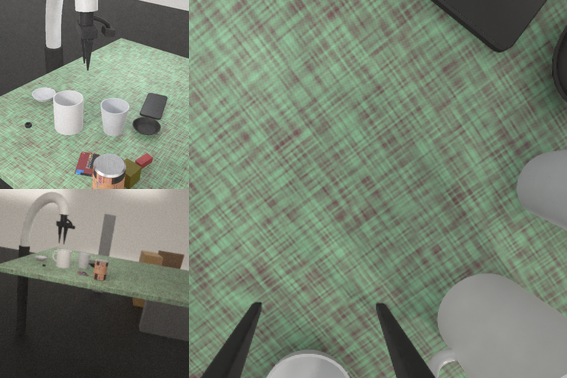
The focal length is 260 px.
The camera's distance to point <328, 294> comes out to 9.7 inches.
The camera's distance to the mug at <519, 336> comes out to 8.0 inches.
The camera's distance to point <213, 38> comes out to 7.5 inches.
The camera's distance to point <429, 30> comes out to 9.2 inches.
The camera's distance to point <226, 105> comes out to 7.9 inches.
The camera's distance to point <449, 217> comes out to 10.4 inches.
